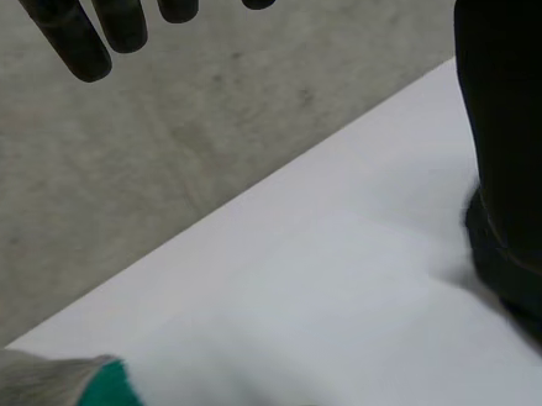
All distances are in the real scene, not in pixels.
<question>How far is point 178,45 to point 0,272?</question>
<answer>337 millimetres</answer>
